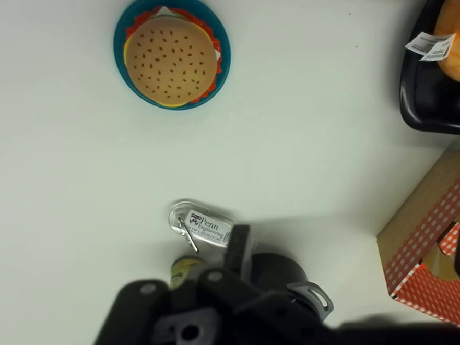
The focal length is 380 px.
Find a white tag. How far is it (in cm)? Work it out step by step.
Pixel: (431, 46)
Endpoints: (405, 45), (450, 47)
Apparent span = sqrt((450 - 405)^2 + (47 - 45)^2) = 45 px
Actual span: about 3.5 cm
Distance = focal length * actual span / apparent span = 380 * 3.5 / 45 = 29.6 cm
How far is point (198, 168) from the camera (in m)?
0.403
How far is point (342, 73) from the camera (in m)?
0.391
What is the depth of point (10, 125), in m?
0.345
